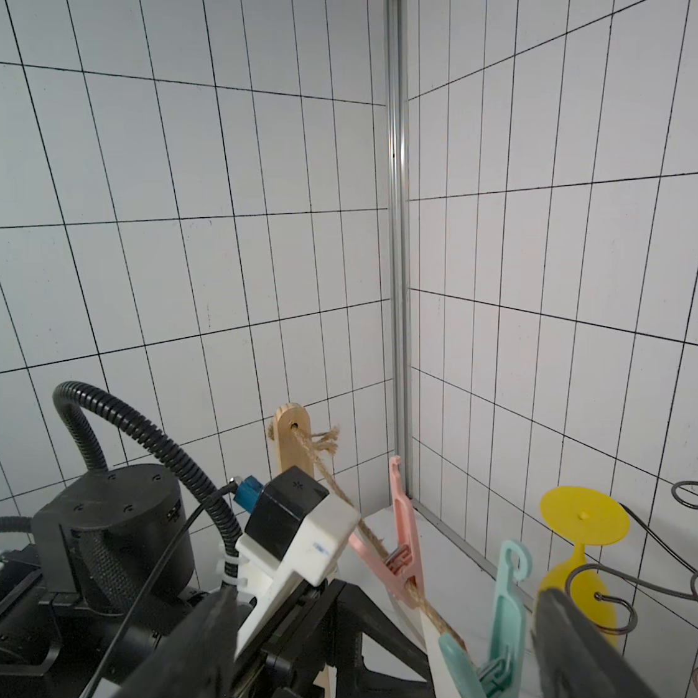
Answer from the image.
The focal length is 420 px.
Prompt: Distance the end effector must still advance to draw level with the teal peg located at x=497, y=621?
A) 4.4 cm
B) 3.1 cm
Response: A) 4.4 cm

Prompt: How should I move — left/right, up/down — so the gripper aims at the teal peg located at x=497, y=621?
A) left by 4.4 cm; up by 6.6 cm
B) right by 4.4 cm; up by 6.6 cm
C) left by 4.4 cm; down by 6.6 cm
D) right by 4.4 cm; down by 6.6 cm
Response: D) right by 4.4 cm; down by 6.6 cm

